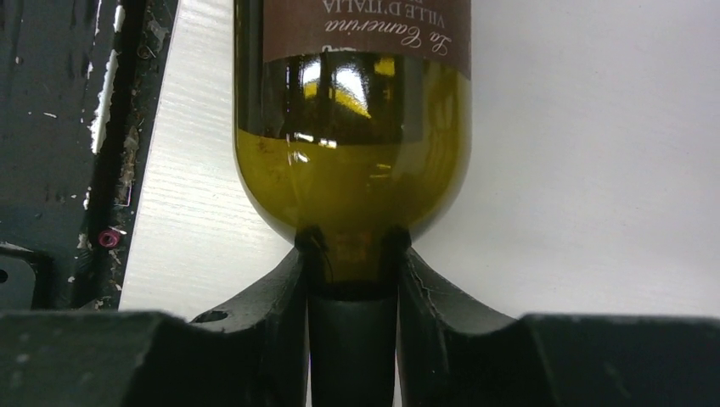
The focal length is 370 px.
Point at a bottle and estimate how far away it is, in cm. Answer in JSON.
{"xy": [353, 97], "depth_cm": 9.0}
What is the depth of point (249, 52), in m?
0.10
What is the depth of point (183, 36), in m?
0.17
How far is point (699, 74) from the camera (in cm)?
19.5
